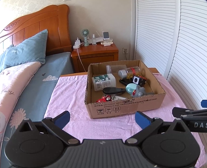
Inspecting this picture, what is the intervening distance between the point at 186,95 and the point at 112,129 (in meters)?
0.530

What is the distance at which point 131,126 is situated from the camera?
280 millimetres

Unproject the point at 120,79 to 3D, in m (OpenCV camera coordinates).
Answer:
(0.075, -0.022, 0.442)

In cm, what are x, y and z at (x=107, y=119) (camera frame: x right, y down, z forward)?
(1.3, 11.3, 30.6)

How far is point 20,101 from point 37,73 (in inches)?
12.79

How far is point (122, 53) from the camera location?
1401 mm

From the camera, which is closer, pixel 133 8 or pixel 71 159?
pixel 71 159

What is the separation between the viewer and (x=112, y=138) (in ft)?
0.836

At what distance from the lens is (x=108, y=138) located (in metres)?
0.257

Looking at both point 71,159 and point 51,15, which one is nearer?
point 71,159

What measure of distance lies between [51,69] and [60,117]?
79.2 cm

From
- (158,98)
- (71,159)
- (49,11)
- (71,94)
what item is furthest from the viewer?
(49,11)

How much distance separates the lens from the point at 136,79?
0.379 m

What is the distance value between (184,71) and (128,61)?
38.2cm

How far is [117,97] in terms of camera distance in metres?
0.342

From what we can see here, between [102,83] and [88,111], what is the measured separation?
0.121 meters

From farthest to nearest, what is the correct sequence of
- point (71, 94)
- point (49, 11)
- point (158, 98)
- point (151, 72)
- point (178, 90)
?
point (49, 11) → point (178, 90) → point (71, 94) → point (151, 72) → point (158, 98)

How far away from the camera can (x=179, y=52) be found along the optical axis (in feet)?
1.598

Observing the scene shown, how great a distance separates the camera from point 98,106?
0.879ft

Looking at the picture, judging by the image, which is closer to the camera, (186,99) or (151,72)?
(151,72)

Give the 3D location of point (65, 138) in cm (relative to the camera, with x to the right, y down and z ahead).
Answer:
(-2.7, 3.9, 6.0)

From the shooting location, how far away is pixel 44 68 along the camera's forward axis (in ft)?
2.576

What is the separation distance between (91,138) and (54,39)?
3.625 ft
